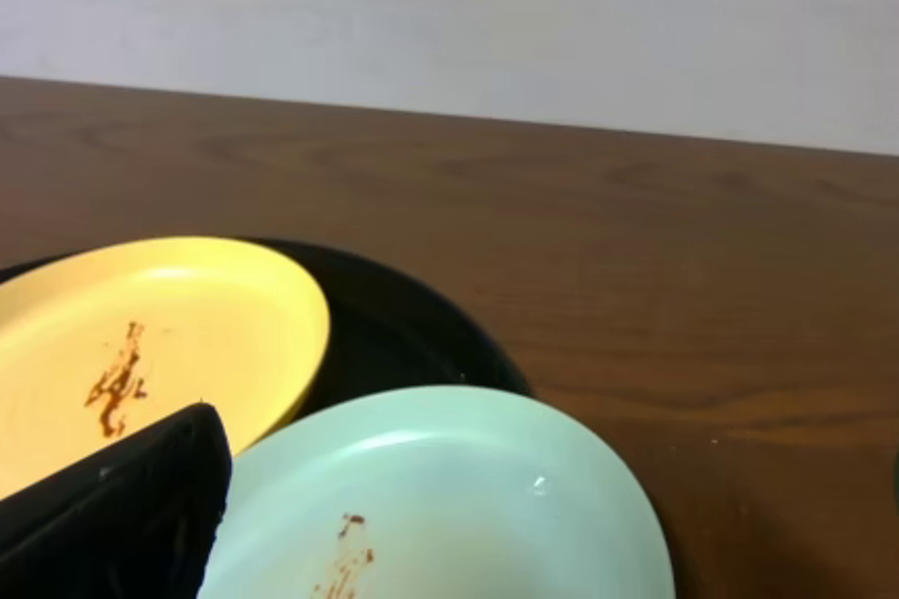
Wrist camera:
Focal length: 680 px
(1) How far do I need to slide sideways to line up with the pale yellow plate at (17, 368)? Report lengths in centimeters. A rough figure will do.
Solution: left: 25 centimeters
(2) Along the gripper's forward direction, how far do the fingertips have left to the pale yellow plate at (17, 368)? Report lengths in centimeters. A rough figure will do.
Solution: 18 centimeters
